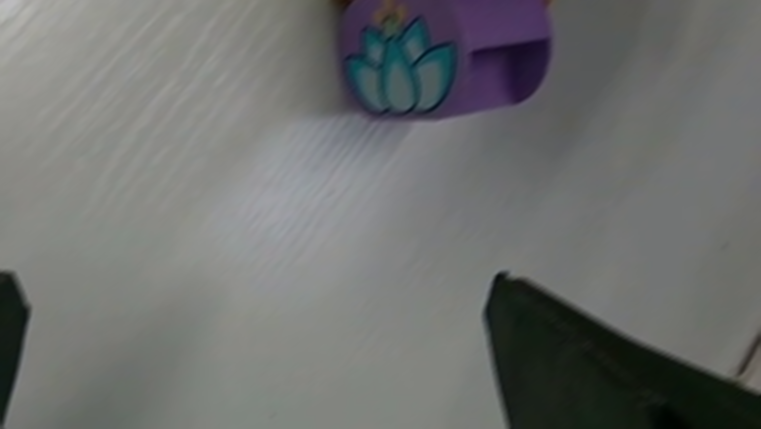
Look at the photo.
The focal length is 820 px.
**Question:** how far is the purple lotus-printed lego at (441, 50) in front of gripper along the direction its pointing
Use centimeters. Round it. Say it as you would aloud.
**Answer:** Nine centimetres

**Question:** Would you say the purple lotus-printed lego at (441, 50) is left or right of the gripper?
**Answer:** Right

